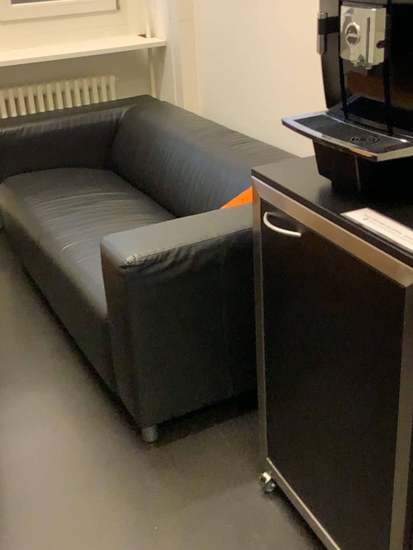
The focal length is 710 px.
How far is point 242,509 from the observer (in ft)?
6.23

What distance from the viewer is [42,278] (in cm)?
268

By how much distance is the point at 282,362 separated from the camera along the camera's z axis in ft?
5.48

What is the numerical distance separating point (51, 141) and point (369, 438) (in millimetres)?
2281

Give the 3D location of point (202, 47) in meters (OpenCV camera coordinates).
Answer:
(-0.02, -1.00, 3.07)

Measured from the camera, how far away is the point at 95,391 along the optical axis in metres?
2.39

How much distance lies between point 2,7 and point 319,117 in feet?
8.21

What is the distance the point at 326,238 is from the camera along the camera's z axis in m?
1.33

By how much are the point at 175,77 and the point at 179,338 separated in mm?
1833

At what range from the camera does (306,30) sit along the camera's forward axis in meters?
2.28

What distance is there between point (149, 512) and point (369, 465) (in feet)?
2.38

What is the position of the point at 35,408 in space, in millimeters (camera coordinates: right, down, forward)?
(-553, 432, 2324)

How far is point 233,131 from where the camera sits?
2.90 meters

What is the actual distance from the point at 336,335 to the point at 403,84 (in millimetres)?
491

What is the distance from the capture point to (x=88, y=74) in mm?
3472

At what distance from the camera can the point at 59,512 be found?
6.29ft

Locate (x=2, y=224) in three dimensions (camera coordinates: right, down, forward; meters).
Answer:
(-1.02, -0.25, 3.54)
